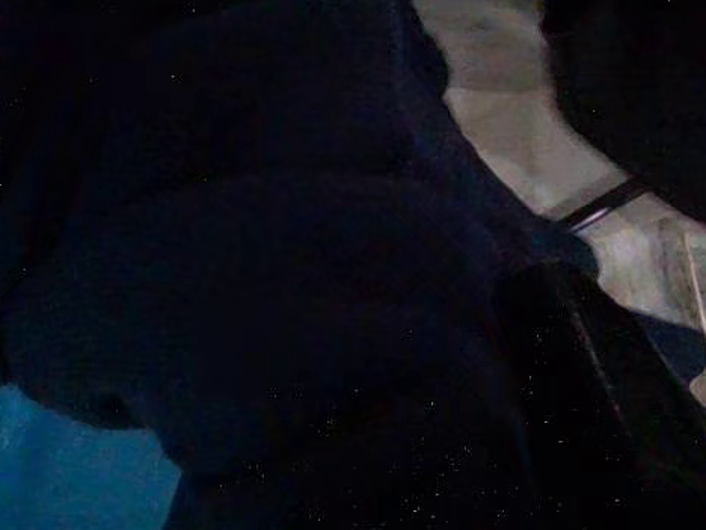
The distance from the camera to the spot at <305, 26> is 0.076 metres.
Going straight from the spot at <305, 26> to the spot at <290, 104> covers 0.010 metres.
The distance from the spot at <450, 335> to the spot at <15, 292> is 0.049 metres.
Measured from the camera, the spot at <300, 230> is 0.064 metres away.
